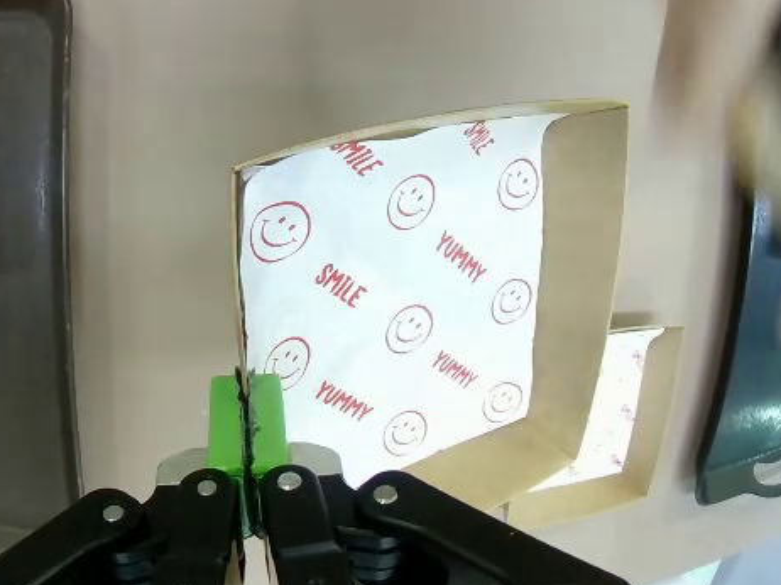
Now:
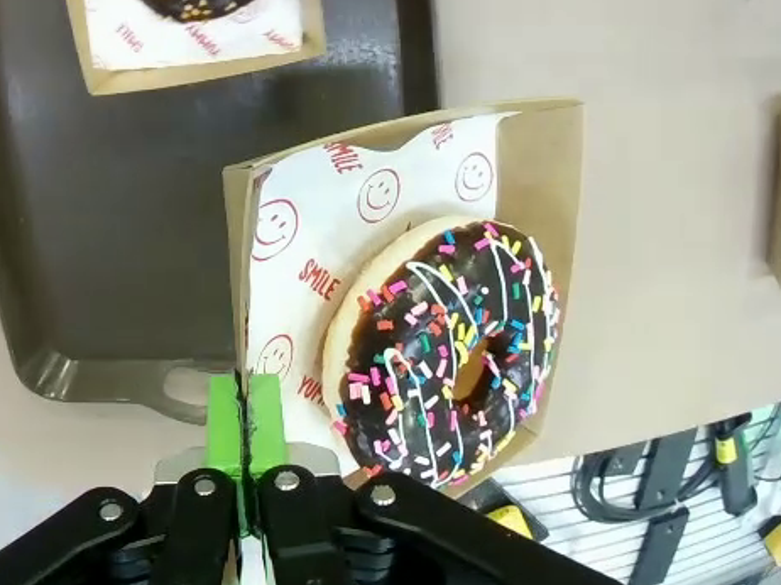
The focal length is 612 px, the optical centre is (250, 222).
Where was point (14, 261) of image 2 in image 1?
out of view
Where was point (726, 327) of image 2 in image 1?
hidden
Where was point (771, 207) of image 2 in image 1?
hidden
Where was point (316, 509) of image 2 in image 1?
on the gripper
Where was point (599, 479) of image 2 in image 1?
out of view
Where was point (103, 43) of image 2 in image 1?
out of view
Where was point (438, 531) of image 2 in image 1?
on the gripper
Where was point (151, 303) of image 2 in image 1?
out of view
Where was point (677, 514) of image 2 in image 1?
out of view
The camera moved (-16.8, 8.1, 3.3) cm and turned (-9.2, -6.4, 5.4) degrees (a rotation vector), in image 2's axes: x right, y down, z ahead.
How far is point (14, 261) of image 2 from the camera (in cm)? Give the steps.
Same point in image 1: out of view, so can't triangulate
Estimated depth ≈ 38.8 cm
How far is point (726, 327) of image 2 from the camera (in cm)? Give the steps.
Same point in image 1: hidden, so can't triangulate
Estimated depth ≈ 37.9 cm
